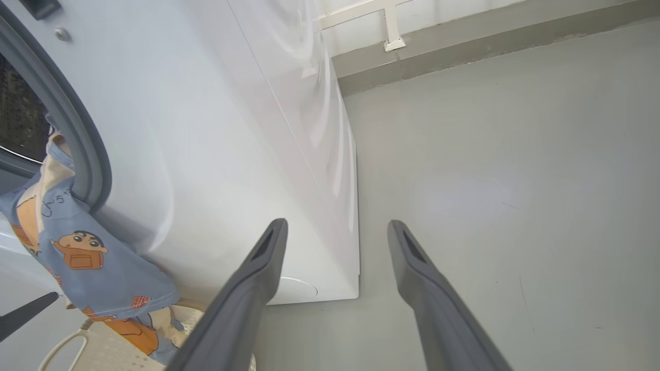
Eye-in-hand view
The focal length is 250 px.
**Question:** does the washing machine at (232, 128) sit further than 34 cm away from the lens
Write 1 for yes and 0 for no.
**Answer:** 0

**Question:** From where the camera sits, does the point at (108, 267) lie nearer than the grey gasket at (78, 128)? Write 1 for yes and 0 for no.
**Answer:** 0

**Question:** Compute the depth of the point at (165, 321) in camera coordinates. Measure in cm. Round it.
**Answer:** I'd say 34 cm.

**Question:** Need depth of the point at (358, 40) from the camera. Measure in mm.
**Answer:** I'd say 886 mm.

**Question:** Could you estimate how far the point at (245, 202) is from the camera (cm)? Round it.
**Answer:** About 22 cm.

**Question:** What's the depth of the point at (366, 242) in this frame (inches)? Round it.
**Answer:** That's 18 in.

